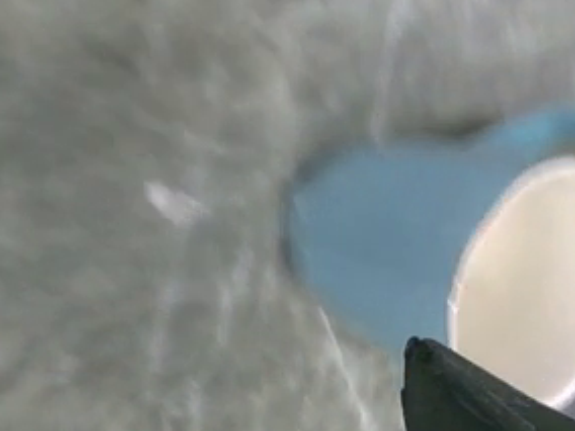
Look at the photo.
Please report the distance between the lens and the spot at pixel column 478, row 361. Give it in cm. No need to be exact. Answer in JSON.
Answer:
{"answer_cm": 27}
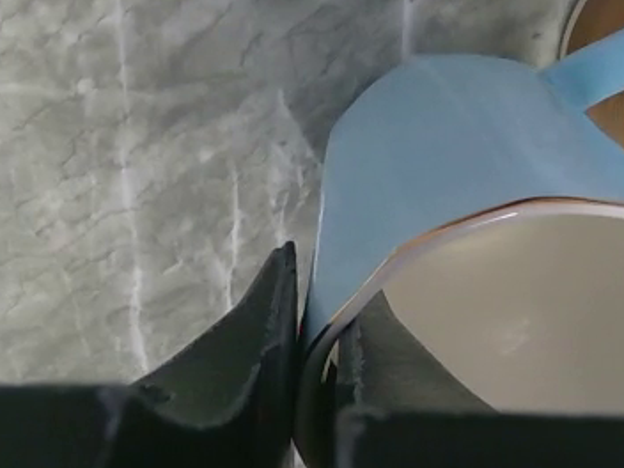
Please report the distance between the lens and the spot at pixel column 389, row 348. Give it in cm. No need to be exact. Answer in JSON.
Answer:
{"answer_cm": 9}
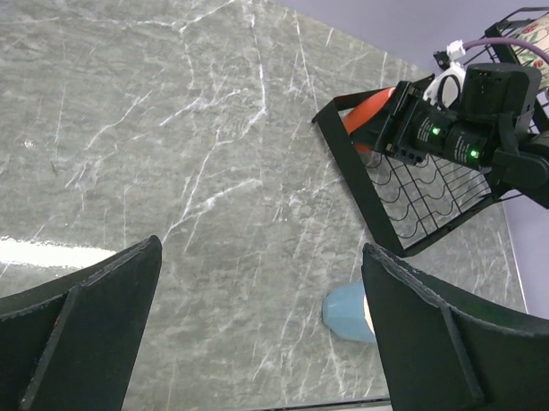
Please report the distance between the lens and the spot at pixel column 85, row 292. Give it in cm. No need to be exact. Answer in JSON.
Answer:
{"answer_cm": 9}
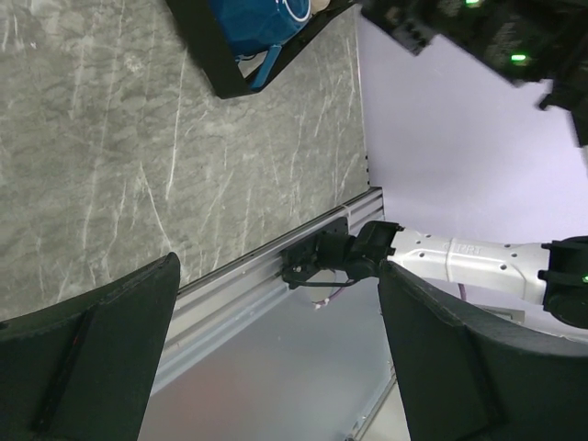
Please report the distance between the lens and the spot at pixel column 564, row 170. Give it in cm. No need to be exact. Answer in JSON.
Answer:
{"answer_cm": 64}
